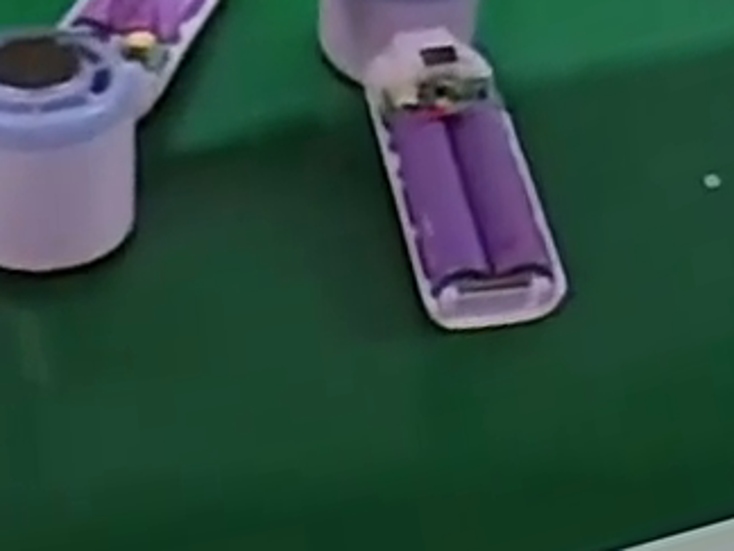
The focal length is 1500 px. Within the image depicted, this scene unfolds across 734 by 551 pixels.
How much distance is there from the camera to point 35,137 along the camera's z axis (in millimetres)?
423

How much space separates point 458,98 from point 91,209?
122 millimetres

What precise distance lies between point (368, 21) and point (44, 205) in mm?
137

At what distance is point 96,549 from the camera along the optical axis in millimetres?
644

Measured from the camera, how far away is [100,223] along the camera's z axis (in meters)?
0.45

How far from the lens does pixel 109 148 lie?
0.44m

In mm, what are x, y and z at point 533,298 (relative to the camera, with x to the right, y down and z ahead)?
(50, 7, 449)

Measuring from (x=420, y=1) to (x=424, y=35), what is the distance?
0.49 inches

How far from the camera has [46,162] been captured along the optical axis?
0.42m

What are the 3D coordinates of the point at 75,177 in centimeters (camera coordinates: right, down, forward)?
(-8.4, -2.8, 43.5)

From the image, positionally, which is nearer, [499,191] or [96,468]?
[499,191]

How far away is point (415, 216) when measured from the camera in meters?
0.46

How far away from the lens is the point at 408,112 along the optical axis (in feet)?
1.57

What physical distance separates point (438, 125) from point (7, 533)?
0.28m

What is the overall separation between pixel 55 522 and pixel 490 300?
10.83 inches

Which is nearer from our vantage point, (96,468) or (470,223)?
(470,223)

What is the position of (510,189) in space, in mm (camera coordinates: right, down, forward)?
(45, -27, 466)

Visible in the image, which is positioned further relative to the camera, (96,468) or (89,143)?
(96,468)

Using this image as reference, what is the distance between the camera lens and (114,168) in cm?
44.8

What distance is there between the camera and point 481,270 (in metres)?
0.44
